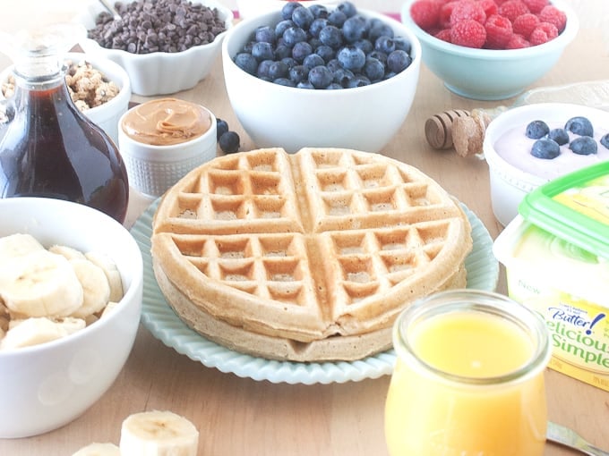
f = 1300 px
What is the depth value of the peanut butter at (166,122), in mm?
872 millimeters
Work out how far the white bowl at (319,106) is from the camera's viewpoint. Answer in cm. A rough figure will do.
87 centimeters
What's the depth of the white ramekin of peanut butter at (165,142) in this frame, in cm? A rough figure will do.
86 centimeters
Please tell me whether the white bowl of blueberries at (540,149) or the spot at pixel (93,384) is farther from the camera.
the white bowl of blueberries at (540,149)
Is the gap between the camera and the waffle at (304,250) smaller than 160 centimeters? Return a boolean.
true
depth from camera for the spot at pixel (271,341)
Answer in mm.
724 millimeters
